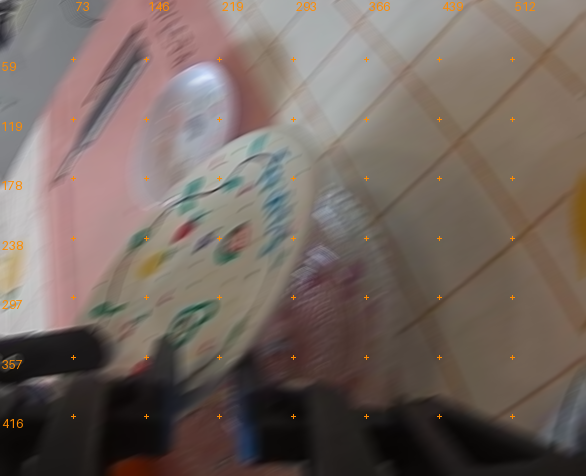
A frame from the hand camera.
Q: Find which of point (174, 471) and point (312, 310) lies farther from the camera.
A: Point (174, 471).
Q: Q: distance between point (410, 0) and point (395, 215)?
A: Looks like 0.108 meters.
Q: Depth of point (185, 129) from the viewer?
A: Around 0.353 meters.
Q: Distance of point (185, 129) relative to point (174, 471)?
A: Around 0.214 meters, point to point.
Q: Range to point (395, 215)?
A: About 0.225 meters.
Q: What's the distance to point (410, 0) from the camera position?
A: Looks like 0.246 meters.
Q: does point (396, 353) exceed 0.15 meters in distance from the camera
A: yes
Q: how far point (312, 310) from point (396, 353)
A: Around 0.045 meters, point to point.
